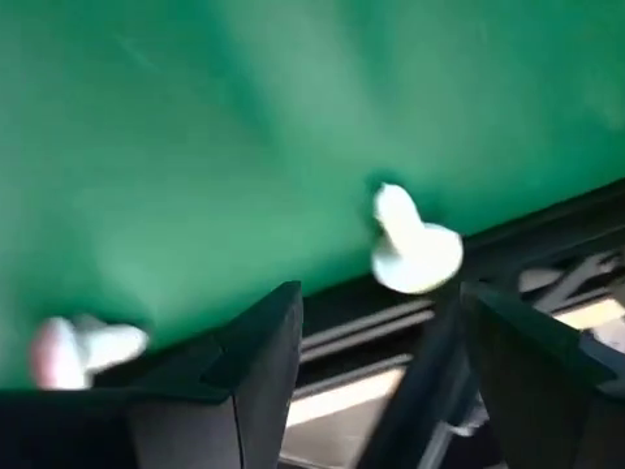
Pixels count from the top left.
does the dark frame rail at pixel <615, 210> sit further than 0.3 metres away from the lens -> No
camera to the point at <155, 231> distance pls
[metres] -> Approx. 0.135 metres
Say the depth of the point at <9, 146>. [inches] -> Approx. 4.1 inches
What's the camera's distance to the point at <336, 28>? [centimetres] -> Approx. 9.1 centimetres
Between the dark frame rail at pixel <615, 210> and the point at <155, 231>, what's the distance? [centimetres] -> Approx. 15.9 centimetres
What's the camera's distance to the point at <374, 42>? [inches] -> Approx. 3.7 inches
